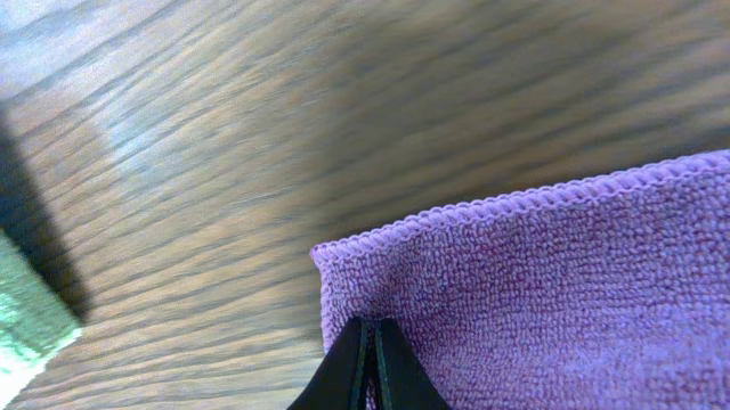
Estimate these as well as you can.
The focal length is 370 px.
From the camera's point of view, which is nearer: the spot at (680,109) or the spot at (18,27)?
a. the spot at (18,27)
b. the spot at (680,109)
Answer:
b. the spot at (680,109)
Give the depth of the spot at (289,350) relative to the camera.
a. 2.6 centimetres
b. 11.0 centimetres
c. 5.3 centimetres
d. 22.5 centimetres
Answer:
b. 11.0 centimetres
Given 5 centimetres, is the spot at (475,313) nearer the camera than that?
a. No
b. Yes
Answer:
a. No
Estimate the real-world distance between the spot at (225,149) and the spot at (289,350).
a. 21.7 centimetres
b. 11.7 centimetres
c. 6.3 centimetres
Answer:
c. 6.3 centimetres
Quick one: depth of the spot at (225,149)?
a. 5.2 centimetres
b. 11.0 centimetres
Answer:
b. 11.0 centimetres
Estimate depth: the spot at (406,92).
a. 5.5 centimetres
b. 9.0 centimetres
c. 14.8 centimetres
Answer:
b. 9.0 centimetres
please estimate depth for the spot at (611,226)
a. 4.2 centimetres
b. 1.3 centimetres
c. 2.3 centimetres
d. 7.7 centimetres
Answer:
d. 7.7 centimetres
